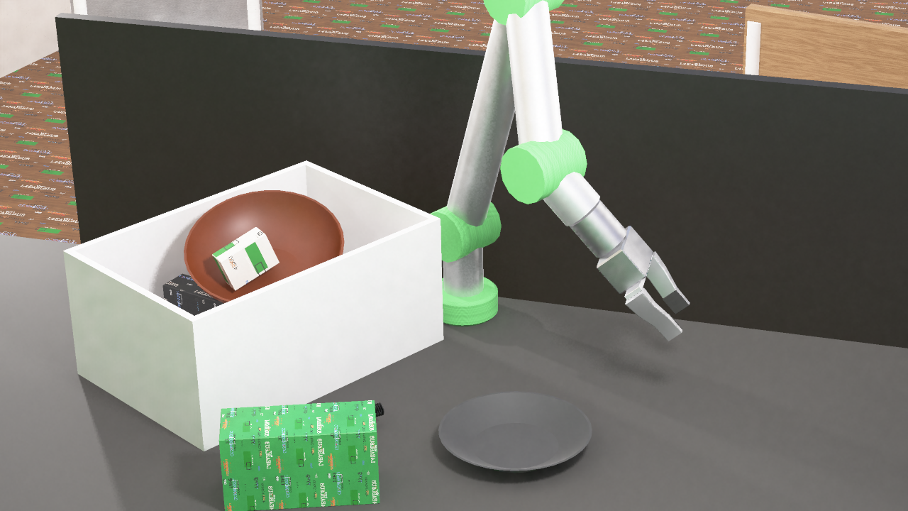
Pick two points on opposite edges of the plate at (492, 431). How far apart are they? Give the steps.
Real size ~ 17.5 cm
Edge pixels: (438, 431), (591, 431)
Size in pixels = 591 - 438 = 153 px
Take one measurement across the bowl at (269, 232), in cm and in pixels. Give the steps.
Real size ~ 19.0 cm
Edge pixels: (187, 267), (327, 209)
Size in pixels = sqrt((327 - 187)**2 + (267 - 209)**2) = 152 px
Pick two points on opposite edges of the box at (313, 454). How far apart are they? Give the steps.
Real size ~ 16.9 cm
Edge pixels: (220, 460), (376, 451)
Size in pixels = sqrt((376 - 220)**2 + (460 - 451)**2) = 156 px
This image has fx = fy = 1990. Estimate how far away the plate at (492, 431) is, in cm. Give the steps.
Distance from the camera = focal length * real size / size in pixels = 1990 * 17.5 / 153 = 227.6 cm
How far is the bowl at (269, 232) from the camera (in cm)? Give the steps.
Distance from the camera = focal length * real size / size in pixels = 1990 * 19.0 / 152 = 248.8 cm
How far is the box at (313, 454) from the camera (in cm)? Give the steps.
Distance from the camera = focal length * real size / size in pixels = 1990 * 16.9 / 156 = 215.6 cm
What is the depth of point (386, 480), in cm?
224.0
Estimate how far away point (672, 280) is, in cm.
235.8
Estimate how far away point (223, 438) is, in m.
2.150
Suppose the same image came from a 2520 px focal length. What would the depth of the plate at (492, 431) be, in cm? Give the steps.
Distance from the camera = focal length * real size / size in pixels = 2520 * 17.5 / 153 = 288.2 cm
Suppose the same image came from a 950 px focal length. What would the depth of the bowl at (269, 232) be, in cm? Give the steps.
Distance from the camera = focal length * real size / size in pixels = 950 * 19.0 / 152 = 118.8 cm
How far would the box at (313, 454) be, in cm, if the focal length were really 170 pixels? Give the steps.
Distance from the camera = focal length * real size / size in pixels = 170 * 16.9 / 156 = 18.4 cm
